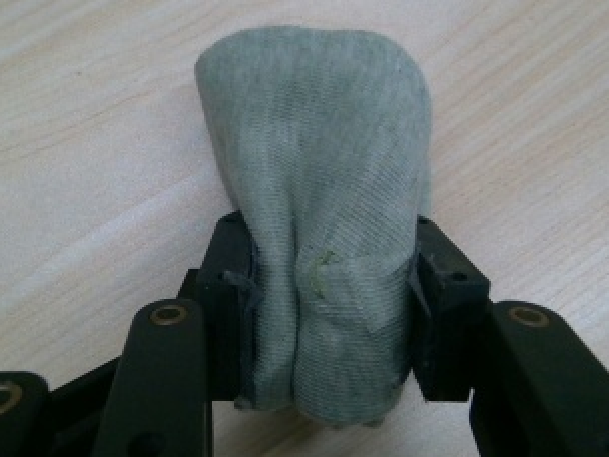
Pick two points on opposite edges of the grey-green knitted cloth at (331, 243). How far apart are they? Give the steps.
True span ≈ 7.9 cm
Edges: (304, 29), (355, 422)
Apparent span = √((355 − 304)² + (422 − 29)²) = 396 px
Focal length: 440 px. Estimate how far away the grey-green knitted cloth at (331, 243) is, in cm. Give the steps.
Distance = focal length × true span / apparent span = 440 × 7.9 / 396 = 8.8 cm
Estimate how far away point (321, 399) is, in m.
0.084
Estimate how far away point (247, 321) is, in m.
0.080
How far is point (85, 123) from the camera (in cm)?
12.4
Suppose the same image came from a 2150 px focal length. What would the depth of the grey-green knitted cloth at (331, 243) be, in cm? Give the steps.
Distance = focal length × true span / apparent span = 2150 × 7.9 / 396 = 42.9 cm
